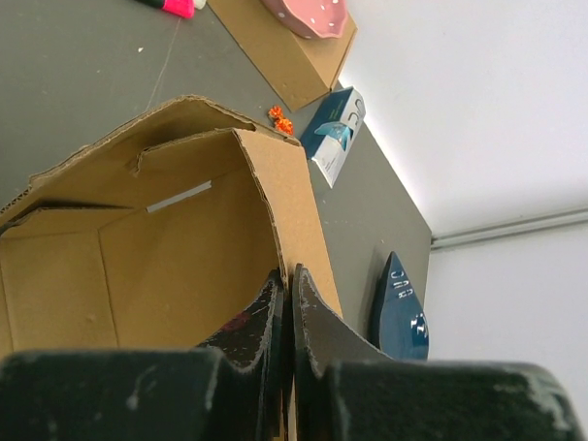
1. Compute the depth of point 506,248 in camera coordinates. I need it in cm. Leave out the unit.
73.9
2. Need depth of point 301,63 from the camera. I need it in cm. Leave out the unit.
44.2
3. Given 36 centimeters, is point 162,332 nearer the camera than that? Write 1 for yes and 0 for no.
1
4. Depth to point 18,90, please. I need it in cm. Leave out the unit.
25.4
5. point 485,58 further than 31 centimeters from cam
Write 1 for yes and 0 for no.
1
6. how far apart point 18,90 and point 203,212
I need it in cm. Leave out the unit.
16.6
